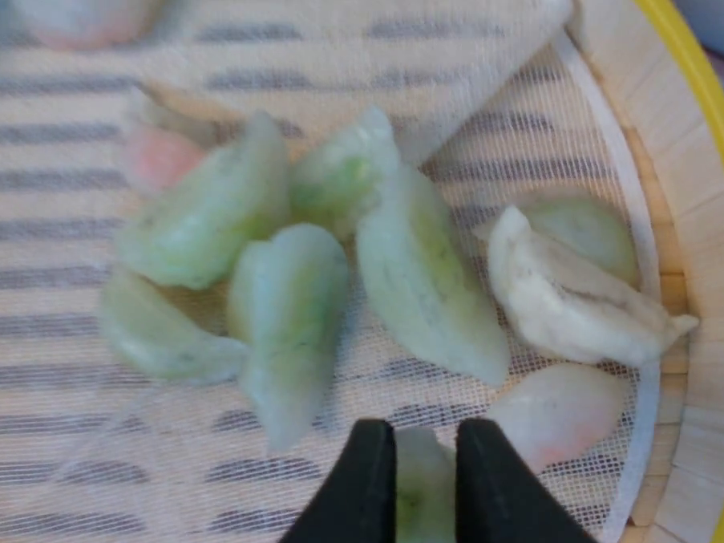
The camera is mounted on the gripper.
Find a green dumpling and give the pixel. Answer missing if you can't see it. (424, 498)
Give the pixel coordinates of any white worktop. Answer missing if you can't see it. missing
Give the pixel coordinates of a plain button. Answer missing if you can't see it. missing
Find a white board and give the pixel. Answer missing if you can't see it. missing
